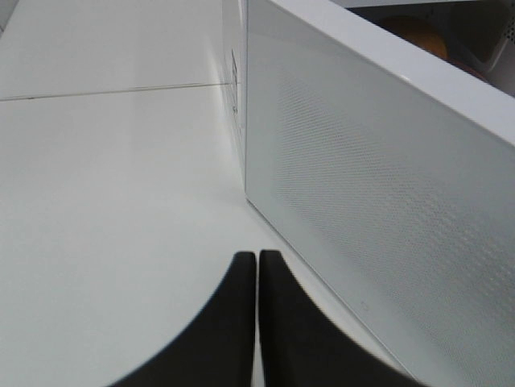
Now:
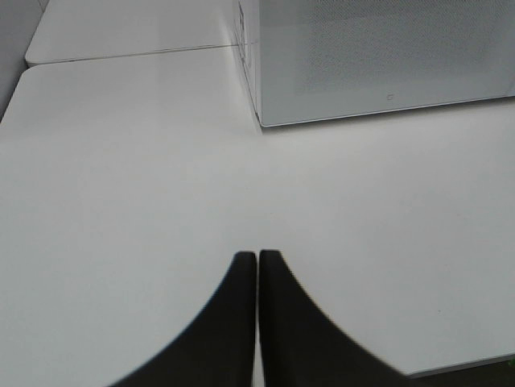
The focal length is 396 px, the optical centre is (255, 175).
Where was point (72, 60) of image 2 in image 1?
[33, 97]
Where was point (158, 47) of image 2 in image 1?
[137, 83]
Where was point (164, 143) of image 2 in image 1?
[138, 217]
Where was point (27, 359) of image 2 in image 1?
out of view
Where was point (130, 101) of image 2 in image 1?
[100, 157]
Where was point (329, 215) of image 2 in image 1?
hidden
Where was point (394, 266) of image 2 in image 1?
out of view
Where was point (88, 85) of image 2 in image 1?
[50, 132]
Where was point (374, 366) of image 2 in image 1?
on the gripper
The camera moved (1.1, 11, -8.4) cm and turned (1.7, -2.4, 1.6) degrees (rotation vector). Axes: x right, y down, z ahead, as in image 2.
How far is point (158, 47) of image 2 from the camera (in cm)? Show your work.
Same point in image 1: (137, 83)
Lens distortion: small
Corrected for the turn = (137, 83) rotated by (-1.7, 2.4, -1.6) degrees = (153, 99)
Parallax in y = 99 − 47 = 52 px
Pixels from centre = 99 − 175 = -76 px
Depth = (focal length × move down − pixels from centre × move ahead) / parallax = (396 × 11 − (-76) × (-8.4)) / 52 = (4356 − 638.4) / 52 = 3717.6 / 52 = 71.5 cm
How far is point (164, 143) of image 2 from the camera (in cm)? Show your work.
Same point in image 1: (138, 217)
Lens distortion: small
Corrected for the turn = (138, 217) rotated by (-1.7, 2.4, -1.6) degrees = (157, 231)
Parallax in y = 231 − 143 = 88 px
Pixels from centre = 231 − 175 = 56 px
Depth = (focal length × move down − pixels from centre × move ahead) / parallax = (396 × 11 − 56 × (-8.4)) / 88 = (4356 − (-470.4)) / 88 = 4826.4 / 88 = 54.8 cm
